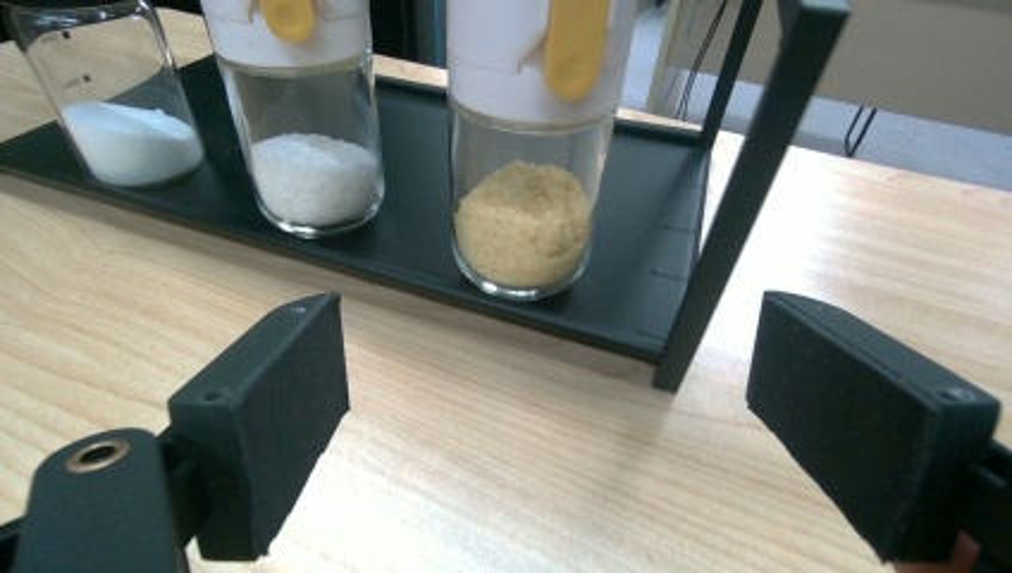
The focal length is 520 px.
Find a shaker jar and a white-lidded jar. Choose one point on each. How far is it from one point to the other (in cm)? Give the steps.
Shaker jar: pixel (94, 44), depth: about 22.7 cm
White-lidded jar: pixel (292, 44), depth: about 18.1 cm
Offset in the image plane: about 10.9 cm
Depth offset = 22.7 - 18.1 = 4.6 cm
Distance = sqrt(offset in the image plane^2 + depth offset^2) = sqrt(10.9^2 + 4.6^2) = 11.8 cm
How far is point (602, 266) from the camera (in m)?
0.239
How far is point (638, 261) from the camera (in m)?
0.243
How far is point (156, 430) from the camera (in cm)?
18.1
